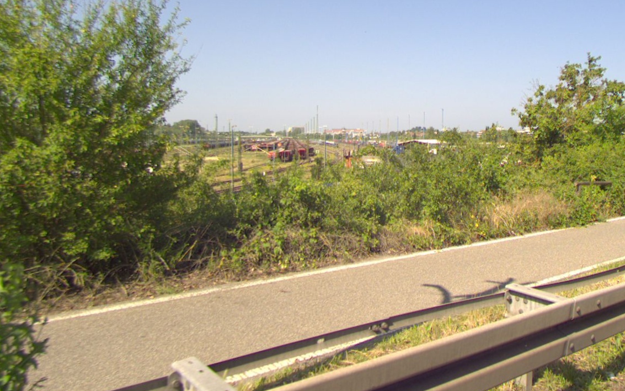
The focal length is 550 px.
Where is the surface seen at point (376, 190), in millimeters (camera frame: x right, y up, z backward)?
(970, 71, -8111)

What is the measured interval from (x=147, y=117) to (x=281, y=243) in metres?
1.97

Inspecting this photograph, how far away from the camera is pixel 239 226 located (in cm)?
644

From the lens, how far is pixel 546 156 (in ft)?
58.6

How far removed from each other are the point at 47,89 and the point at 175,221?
1.90 metres

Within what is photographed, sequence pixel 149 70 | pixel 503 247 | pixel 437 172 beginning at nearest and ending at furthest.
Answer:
pixel 149 70
pixel 503 247
pixel 437 172

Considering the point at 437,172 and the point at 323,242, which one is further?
the point at 437,172

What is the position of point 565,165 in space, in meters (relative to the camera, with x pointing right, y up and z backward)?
(6.92, 0.77, -14.26)

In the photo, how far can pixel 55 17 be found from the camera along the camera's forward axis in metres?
4.83

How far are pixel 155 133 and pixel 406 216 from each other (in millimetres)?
4020

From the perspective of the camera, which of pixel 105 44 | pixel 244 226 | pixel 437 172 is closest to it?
pixel 105 44

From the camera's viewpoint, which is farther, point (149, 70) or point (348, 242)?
point (348, 242)

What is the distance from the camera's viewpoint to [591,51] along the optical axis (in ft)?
88.3

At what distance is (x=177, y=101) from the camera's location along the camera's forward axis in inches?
255

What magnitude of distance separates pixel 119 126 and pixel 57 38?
2.81 feet

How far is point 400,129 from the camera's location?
8.35 meters

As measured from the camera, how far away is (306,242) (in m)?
6.49

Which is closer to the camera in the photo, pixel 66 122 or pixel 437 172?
pixel 66 122

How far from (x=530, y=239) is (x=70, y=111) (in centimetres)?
660

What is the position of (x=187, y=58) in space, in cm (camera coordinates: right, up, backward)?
(-129, 139, -589)

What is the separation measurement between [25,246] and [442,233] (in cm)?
520

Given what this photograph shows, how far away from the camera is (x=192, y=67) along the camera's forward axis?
6042 mm

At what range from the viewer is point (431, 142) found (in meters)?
9.82
